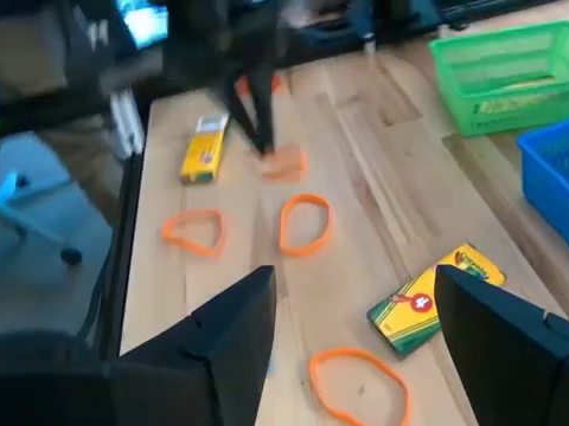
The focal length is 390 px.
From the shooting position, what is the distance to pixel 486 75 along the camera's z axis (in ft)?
1.363

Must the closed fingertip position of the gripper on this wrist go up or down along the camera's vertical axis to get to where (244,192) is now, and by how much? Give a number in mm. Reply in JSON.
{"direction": "up", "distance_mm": 39}

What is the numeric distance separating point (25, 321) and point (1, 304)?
5.94 inches

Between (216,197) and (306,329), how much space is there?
0.175 m

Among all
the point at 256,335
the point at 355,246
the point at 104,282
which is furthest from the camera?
the point at 104,282

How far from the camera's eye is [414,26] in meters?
0.512

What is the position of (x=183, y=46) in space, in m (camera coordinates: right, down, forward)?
(-0.060, -0.100, 0.237)

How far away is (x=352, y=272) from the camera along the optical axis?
301 mm

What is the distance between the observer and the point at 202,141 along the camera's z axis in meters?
0.439

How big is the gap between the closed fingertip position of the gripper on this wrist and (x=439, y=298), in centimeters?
2.1

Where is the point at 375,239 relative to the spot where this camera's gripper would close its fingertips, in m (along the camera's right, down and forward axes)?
(0.054, 0.004, 0.209)

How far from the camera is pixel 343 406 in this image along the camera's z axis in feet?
0.783

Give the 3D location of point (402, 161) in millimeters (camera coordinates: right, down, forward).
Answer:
(118, -51, 371)

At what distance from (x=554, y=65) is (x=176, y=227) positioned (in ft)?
1.454

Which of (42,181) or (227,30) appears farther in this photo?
(42,181)

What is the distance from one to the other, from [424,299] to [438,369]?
0.150ft

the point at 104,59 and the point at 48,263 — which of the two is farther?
the point at 48,263

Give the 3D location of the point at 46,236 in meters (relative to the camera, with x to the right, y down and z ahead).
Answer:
(-0.921, 0.090, 1.596)

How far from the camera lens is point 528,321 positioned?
0.066 metres

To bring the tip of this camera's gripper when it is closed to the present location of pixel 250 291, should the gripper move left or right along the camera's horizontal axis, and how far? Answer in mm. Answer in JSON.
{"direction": "left", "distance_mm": 30}

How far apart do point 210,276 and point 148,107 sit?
31.7cm

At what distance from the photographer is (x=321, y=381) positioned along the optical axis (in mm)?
252

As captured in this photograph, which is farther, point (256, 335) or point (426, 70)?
point (426, 70)

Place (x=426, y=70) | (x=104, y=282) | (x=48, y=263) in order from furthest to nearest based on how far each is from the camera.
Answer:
1. (x=48, y=263)
2. (x=426, y=70)
3. (x=104, y=282)

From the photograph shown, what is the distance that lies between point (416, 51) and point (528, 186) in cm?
28.9

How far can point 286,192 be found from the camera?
37.7cm

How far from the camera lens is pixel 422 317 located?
0.252 m
